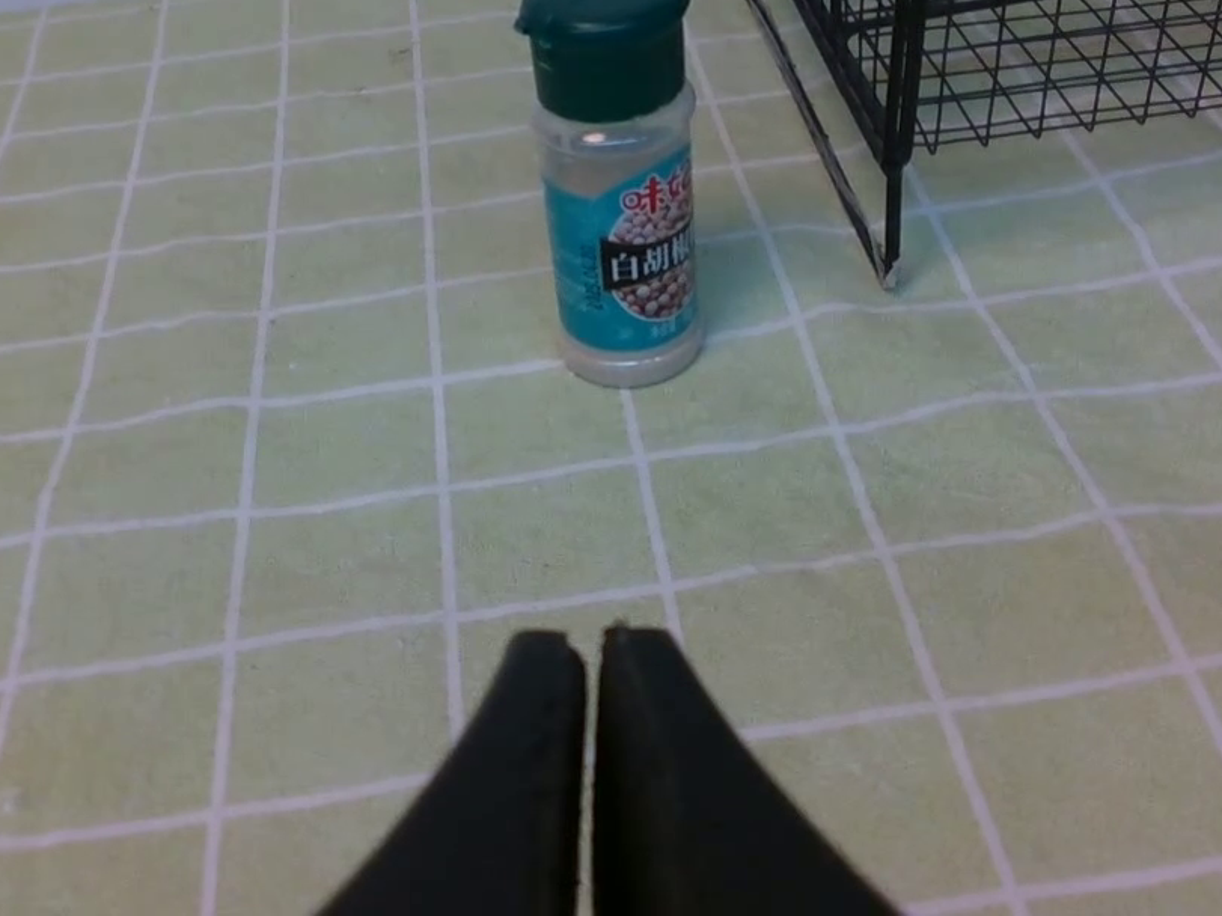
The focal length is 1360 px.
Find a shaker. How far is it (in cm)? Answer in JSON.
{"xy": [624, 172], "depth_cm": 30.3}
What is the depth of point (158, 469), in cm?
34.1
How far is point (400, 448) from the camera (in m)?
0.34
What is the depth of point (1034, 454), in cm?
31.6
